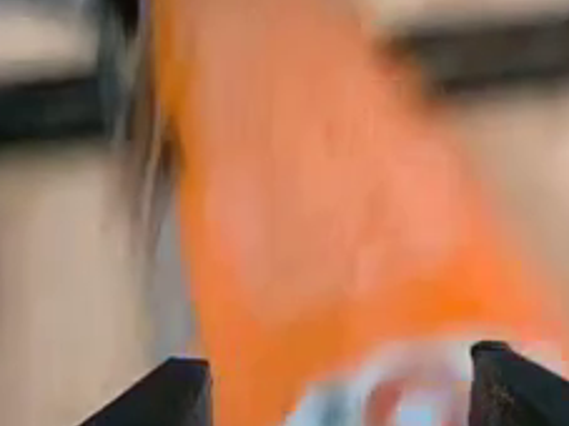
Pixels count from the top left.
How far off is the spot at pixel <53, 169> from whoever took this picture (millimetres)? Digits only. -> 564
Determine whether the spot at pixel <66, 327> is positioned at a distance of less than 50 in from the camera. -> Yes
